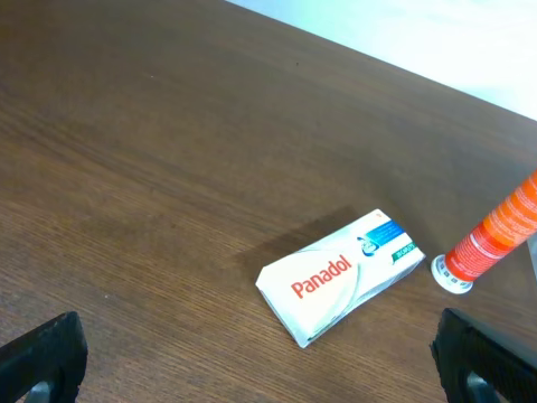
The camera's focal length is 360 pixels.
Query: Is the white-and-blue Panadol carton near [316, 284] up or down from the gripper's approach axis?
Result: down
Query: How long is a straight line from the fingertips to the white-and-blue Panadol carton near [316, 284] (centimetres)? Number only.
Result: 14.0
